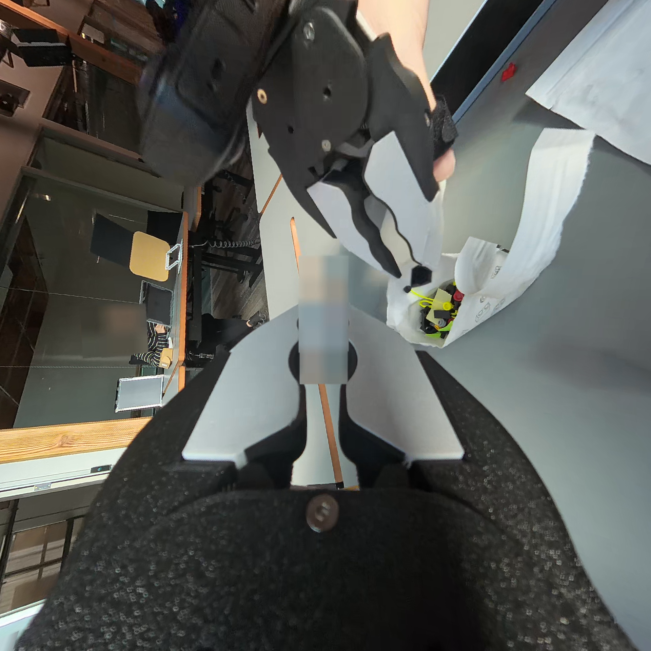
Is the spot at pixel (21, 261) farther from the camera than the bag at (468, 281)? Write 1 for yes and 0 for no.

1

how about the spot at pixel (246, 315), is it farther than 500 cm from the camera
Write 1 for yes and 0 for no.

0

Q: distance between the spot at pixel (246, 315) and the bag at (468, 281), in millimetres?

2966 mm

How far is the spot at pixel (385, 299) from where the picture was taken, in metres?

0.36 m

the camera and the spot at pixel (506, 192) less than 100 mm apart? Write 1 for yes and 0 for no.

0

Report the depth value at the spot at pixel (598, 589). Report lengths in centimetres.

18 cm

